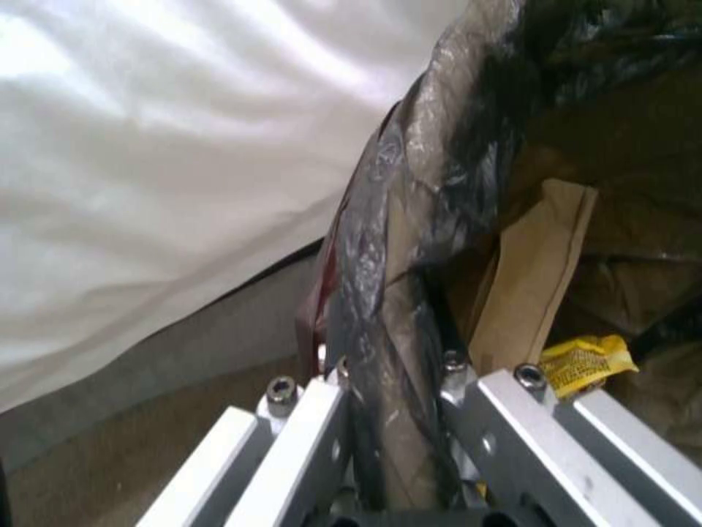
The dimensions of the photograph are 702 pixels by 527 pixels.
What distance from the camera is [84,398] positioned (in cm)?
48.2

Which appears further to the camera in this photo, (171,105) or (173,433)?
(173,433)

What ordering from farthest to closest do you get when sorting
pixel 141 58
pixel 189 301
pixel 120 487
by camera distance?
pixel 120 487 → pixel 189 301 → pixel 141 58

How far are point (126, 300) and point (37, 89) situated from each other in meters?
0.138

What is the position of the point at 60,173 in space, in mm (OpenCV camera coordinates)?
(-186, -44, 225)

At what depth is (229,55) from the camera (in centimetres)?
23.9

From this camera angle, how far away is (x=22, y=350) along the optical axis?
0.907 ft

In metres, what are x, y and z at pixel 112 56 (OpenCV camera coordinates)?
(-0.142, -0.094, 0.210)

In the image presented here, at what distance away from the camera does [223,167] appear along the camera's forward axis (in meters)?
0.271

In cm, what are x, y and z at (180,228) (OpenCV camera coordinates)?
(-13.5, -2.2, 28.2)

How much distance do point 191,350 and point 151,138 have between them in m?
0.307

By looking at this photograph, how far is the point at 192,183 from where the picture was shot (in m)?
0.267

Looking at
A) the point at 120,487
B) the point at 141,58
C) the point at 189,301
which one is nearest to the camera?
the point at 141,58

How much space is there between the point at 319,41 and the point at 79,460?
0.536 metres

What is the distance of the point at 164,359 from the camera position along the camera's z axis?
1.607 ft

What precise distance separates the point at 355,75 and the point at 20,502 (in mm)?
598

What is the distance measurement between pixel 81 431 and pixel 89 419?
0.020 metres

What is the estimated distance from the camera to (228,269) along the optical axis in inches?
12.96

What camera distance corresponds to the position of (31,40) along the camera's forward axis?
192mm

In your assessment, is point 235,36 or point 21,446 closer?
point 235,36

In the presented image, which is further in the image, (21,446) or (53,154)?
(21,446)

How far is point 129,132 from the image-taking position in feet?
0.763

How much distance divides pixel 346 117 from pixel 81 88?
177mm
